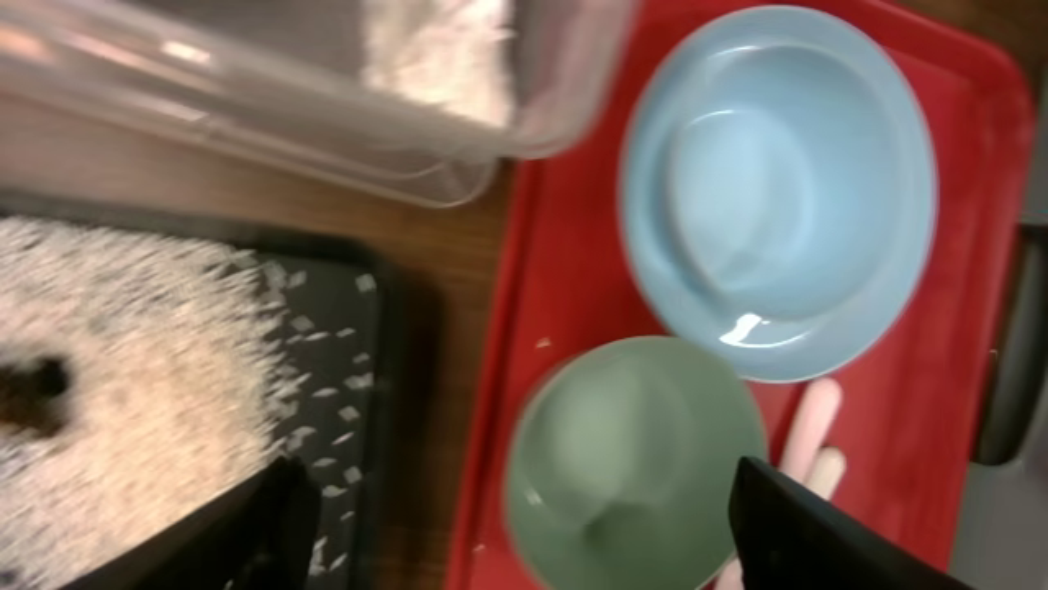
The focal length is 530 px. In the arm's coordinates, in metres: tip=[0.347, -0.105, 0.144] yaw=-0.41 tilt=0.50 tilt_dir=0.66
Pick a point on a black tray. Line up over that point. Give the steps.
Black tray: at (344, 304)
Where the gripper would land: (438, 360)
Gap right in the image ≈ -0.041 m
Gap up in the image ≈ 0.026 m
Image right, in the arm's axes = (cos(yaw), sin(yaw)) = (cos(-0.41), sin(-0.41)) = (0.917, -0.399)
Image up, in the arm's axes = (-sin(yaw), cos(yaw)) = (0.399, 0.917)
Move = gap right · image right + gap up · image up = -0.041 · (0.917, -0.399) + 0.026 · (0.399, 0.917) = (-0.027, 0.040) m
Goal = tip + move = (0.347, -0.105) + (-0.027, 0.040) = (0.320, -0.065) m
Length of the move = √((-0.027)² + 0.040²) = 0.048 m
Lined up before moving (within 0.02 m)? 0.048 ≥ 0.02, so no
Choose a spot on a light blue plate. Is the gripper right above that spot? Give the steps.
Light blue plate: at (776, 182)
Where the gripper would land: (438, 360)
Gap right in the image ≈ 0.175 m
Gap up in the image ≈ 0.090 m
Image right, in the arm's axes = (cos(yaw), sin(yaw)) = (cos(-0.41), sin(-0.41)) = (0.917, -0.399)
Image up, in the arm's axes = (-sin(yaw), cos(yaw)) = (0.399, 0.917)
Move = gap right · image right + gap up · image up = 0.175 · (0.917, -0.399) + 0.090 · (0.399, 0.917) = (0.196, 0.013) m
Goal = tip + move = (0.347, -0.105) + (0.196, 0.013) = (0.543, -0.092) m
Length of the move = √(0.196² + 0.013²) = 0.196 m
Lined up (within 0.02 m)? 0.196 ≥ 0.02, so no
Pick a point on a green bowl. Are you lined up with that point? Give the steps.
Green bowl: at (639, 428)
Where the gripper would land: (438, 360)
Gap right in the image ≈ 0.101 m
Gap up in the image ≈ -0.036 m
Image right, in the arm's axes = (cos(yaw), sin(yaw)) = (cos(-0.41), sin(-0.41)) = (0.917, -0.399)
Image up, in the arm's axes = (-sin(yaw), cos(yaw)) = (0.399, 0.917)
Move = gap right · image right + gap up · image up = 0.101 · (0.917, -0.399) + (-0.036) · (0.399, 0.917) = (0.078, -0.073) m
Goal = tip + move = (0.347, -0.105) + (0.078, -0.073) = (0.425, -0.178) m
Length of the move = √(0.078² + (-0.073)²) = 0.107 m
Lined up (within 0.02 m)? 0.107 ≥ 0.02, so no
